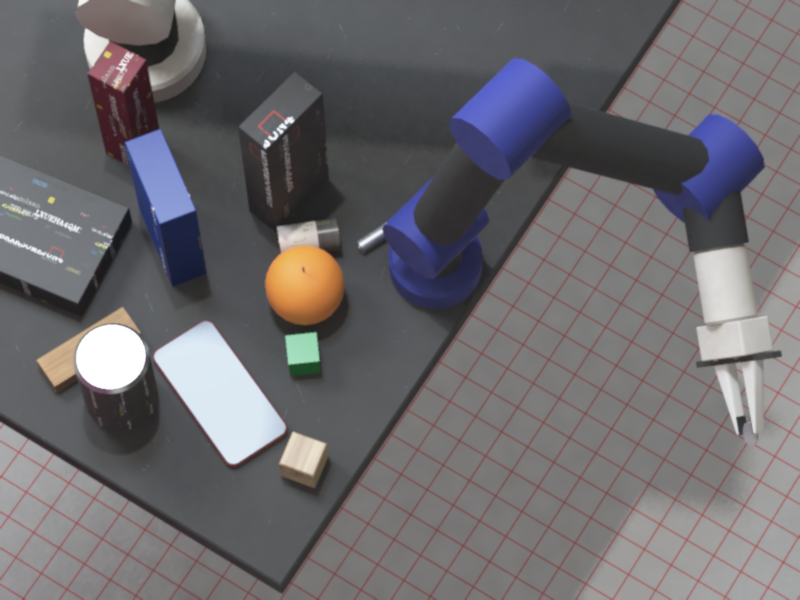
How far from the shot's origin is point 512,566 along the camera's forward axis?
363.1 centimetres

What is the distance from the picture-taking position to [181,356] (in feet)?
9.527

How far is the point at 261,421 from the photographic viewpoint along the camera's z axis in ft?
9.435

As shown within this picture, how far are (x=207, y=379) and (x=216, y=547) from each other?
0.174 m

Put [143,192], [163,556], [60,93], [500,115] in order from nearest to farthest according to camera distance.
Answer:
[500,115]
[143,192]
[60,93]
[163,556]

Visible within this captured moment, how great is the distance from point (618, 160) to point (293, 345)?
0.481 meters

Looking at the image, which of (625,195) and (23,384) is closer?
(23,384)

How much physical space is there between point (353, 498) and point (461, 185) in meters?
1.102

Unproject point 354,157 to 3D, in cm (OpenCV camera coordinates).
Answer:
(-4.7, -14.8, 299.8)

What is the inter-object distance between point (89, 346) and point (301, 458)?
23.5 centimetres

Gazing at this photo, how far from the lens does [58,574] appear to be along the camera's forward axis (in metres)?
3.631

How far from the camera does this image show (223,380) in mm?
2893

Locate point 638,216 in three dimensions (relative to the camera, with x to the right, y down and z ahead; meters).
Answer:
(0.316, -0.111, 3.817)

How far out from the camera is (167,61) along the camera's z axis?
9.855 ft

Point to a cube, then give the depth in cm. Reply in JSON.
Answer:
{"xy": [303, 354], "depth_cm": 287.9}

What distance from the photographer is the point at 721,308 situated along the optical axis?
261.3 centimetres

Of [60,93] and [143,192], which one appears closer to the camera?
[143,192]

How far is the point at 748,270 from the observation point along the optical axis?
2.624 meters
